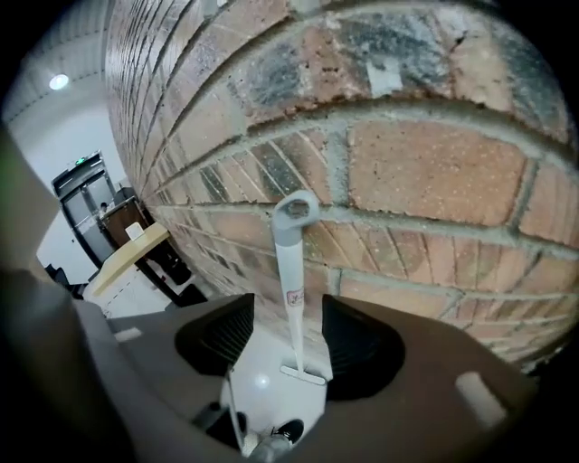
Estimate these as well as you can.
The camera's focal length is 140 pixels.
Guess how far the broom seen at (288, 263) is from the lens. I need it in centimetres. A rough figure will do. Approx. 11 cm
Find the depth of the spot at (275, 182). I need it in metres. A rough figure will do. Approx. 0.10 m
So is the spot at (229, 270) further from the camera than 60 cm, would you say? No
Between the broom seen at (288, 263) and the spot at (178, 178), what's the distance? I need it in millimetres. Approx. 243 mm
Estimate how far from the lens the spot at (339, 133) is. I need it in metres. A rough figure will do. Approx. 0.06 m
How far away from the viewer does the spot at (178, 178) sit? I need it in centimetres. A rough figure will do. Approx. 19 cm
